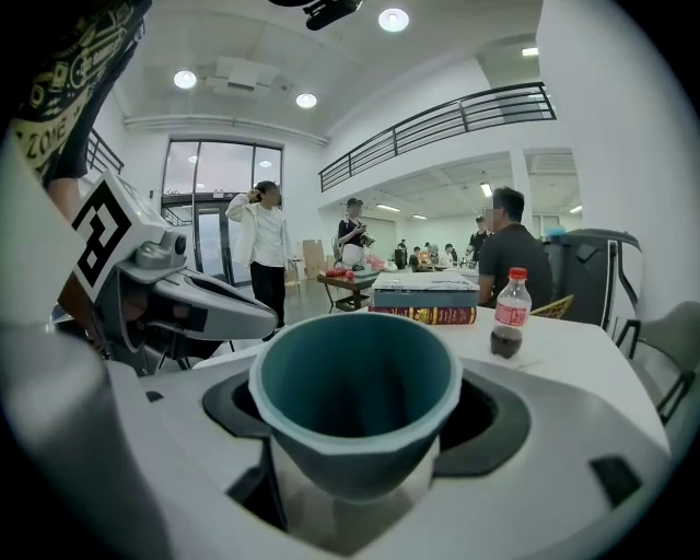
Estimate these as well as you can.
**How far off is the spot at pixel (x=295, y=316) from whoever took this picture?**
approximately 2.411 meters

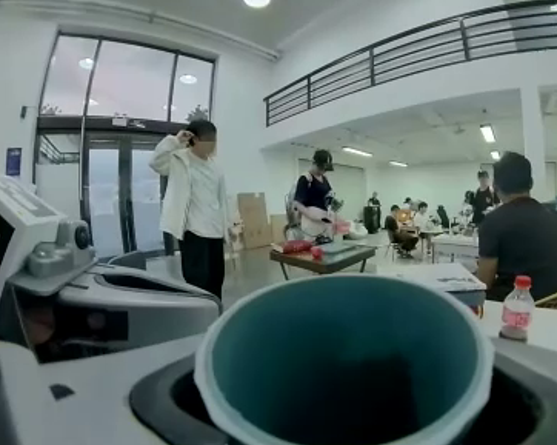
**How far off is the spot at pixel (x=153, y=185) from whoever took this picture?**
approximately 4.793 meters

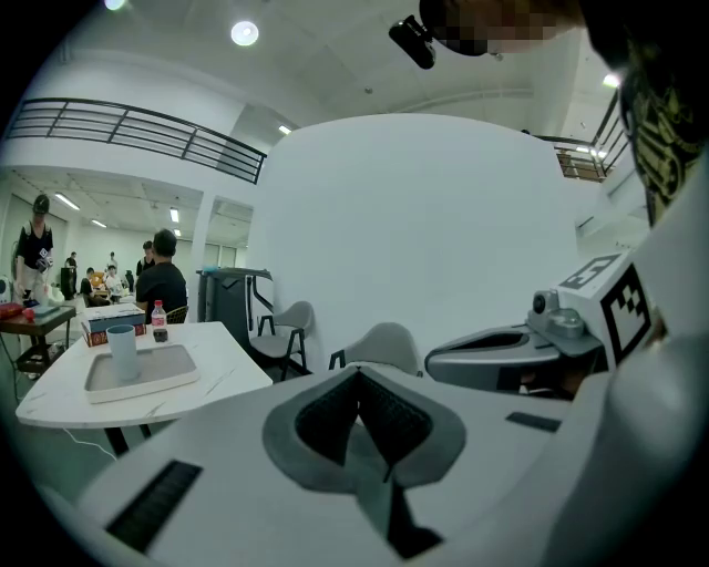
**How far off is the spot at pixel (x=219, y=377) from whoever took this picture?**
approximately 0.347 meters

